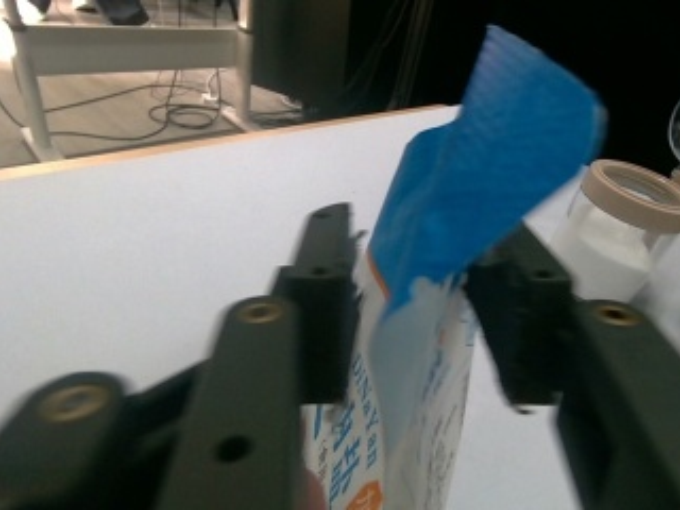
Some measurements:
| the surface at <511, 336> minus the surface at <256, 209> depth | -29.7 centimetres |
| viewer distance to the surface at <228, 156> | 44.3 centimetres |
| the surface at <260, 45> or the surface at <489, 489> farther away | the surface at <260, 45> |
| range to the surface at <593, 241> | 33.1 centimetres |
